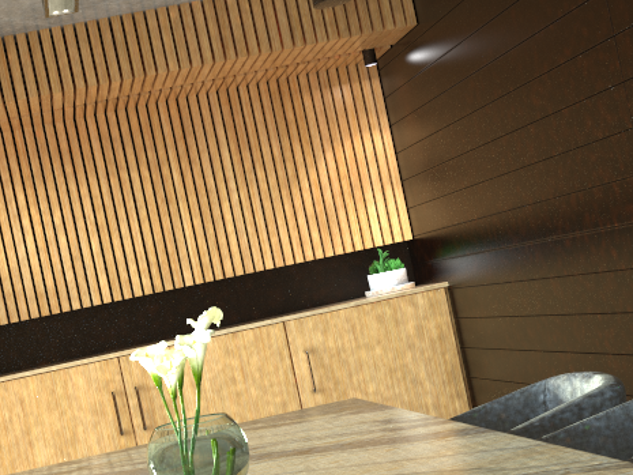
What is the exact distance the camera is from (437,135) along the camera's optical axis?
28.1 ft

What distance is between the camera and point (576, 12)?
6.22 metres

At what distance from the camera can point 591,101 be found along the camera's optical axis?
625 centimetres

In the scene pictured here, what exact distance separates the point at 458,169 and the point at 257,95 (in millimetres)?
1902

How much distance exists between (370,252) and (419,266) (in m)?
0.42

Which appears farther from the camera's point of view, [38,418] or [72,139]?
[72,139]

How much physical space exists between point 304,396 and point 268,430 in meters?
3.87

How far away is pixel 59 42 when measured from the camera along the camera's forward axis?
8.02m

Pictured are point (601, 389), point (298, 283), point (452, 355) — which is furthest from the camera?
point (298, 283)

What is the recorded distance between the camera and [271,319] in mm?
8755

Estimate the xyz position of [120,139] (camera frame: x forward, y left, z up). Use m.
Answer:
(9.38, 1.53, 0.77)

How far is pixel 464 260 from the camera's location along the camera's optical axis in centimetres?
853

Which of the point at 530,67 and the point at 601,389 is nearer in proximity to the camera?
the point at 601,389

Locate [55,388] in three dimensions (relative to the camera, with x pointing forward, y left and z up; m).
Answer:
(8.35, 1.84, -1.06)

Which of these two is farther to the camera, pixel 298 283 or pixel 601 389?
pixel 298 283

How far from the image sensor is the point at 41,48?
8.21 metres

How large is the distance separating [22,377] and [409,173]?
331 cm

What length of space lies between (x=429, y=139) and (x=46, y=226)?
291 centimetres

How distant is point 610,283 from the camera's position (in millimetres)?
6418

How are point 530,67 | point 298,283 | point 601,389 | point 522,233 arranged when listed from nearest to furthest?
point 601,389 < point 530,67 < point 522,233 < point 298,283

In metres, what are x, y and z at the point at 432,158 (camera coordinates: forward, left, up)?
(8.79, -0.82, 0.56)

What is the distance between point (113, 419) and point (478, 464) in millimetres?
5596

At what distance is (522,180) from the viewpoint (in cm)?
729
